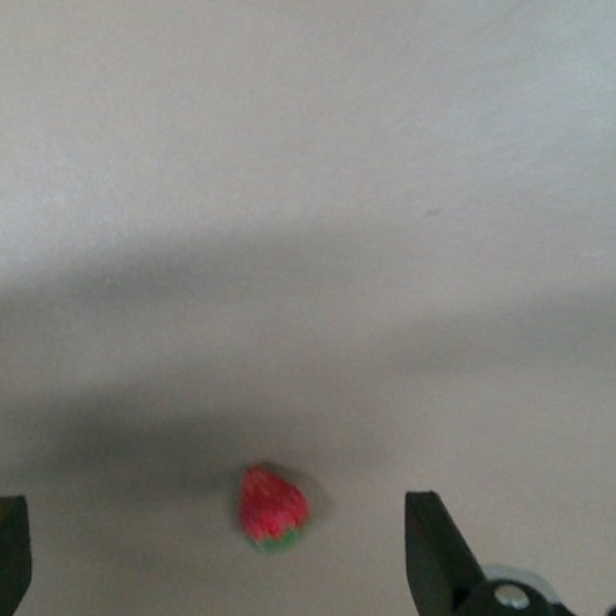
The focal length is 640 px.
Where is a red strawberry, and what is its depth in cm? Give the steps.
Location: (273, 506)
Edges: (240, 497), (300, 528)
Span in the image = √((300 - 240)² + (528 - 497)²) = 68 px
Physical span ≈ 3.2 cm
Depth = focal length × physical span / span in the image = 640 × 3.2 / 68 = 30.1 cm
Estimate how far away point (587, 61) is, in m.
0.259
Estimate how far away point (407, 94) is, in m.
0.274
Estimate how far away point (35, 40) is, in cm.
30.0
